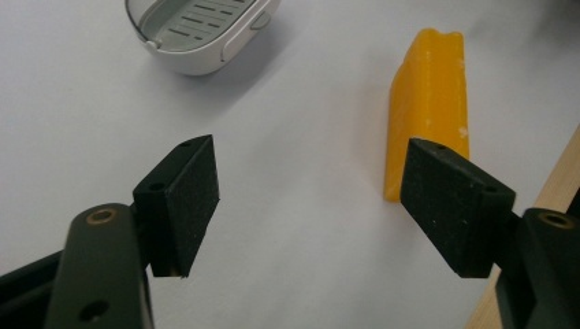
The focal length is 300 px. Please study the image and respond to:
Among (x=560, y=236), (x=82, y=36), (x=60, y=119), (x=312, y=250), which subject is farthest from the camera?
(x=82, y=36)

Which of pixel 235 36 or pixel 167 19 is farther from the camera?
pixel 167 19

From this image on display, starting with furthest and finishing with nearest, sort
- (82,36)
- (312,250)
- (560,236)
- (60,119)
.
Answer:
(82,36)
(60,119)
(312,250)
(560,236)

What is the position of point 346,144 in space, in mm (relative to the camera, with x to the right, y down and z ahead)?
(46, -16, 241)

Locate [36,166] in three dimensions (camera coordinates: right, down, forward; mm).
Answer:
(-195, 1, 226)

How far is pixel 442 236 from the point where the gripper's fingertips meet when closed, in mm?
52

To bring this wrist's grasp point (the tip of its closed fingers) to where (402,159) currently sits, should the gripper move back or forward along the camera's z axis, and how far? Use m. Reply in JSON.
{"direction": "forward", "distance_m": 0.089}

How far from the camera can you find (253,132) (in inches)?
9.52

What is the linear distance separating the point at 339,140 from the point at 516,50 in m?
0.202

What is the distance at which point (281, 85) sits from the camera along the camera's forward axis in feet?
0.845

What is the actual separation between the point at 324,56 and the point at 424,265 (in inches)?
7.50

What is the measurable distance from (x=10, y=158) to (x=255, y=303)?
0.714 feet

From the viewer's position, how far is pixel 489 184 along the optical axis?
75mm

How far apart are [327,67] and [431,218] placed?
0.663 feet

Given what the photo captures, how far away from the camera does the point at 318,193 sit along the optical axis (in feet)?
0.739

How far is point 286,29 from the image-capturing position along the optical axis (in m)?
0.280

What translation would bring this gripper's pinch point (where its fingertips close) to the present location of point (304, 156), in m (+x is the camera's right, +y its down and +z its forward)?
(0.006, -0.002, 0.128)

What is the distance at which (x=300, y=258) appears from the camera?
20.8cm

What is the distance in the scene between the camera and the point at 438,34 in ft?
0.652

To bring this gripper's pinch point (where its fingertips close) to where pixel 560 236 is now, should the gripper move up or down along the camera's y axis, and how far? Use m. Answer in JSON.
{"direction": "down", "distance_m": 0.020}

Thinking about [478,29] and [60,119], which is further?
[478,29]

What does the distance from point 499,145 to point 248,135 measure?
208 millimetres

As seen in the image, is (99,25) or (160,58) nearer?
(160,58)

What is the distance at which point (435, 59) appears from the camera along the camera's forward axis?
0.624ft

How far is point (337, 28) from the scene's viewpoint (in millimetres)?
282

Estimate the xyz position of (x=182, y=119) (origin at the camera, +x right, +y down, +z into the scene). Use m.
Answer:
(-0.089, -0.037, 0.244)

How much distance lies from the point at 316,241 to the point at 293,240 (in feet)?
0.055
